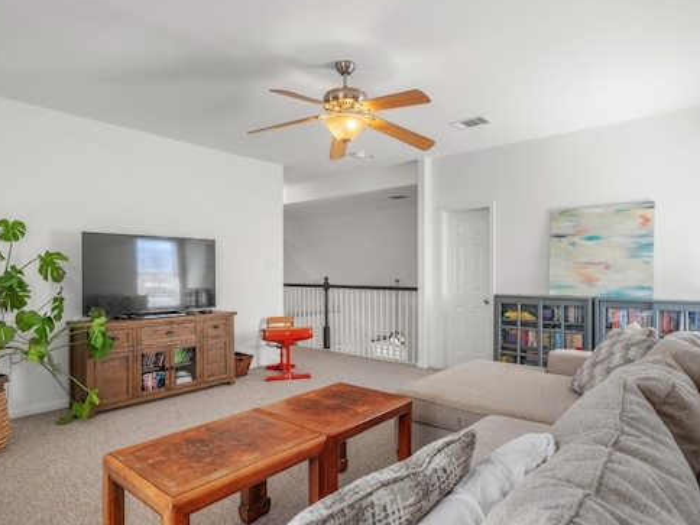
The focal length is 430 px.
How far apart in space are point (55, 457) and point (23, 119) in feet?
9.10

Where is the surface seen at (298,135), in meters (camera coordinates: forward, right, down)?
(4.50, -0.53, -1.32)

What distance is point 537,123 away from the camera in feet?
13.6

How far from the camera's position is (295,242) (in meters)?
9.29

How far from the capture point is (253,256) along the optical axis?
18.1 feet

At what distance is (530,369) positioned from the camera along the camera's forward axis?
3.15 meters

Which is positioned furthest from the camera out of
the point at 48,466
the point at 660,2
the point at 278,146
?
the point at 278,146

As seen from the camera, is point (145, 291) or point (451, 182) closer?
point (145, 291)

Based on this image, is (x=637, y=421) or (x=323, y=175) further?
(x=323, y=175)

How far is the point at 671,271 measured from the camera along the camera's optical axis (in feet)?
12.7

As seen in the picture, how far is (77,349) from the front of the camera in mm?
3725

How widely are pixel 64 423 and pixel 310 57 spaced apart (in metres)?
3.32

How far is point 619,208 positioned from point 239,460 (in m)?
4.10

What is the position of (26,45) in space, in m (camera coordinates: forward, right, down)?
(2.73, -2.02, -1.36)

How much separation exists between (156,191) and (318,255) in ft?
15.4

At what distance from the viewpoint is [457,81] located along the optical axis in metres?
3.23

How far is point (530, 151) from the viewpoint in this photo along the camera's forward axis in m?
4.68

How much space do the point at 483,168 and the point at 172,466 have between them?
449 cm

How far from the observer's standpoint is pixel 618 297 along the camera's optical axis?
4.06 meters

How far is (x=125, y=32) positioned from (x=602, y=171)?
4.19 metres

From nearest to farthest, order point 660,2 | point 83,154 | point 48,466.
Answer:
point 660,2 < point 48,466 < point 83,154

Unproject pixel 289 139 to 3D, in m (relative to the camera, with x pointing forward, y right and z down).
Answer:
(4.65, -0.64, -1.32)

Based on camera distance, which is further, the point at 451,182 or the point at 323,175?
the point at 323,175
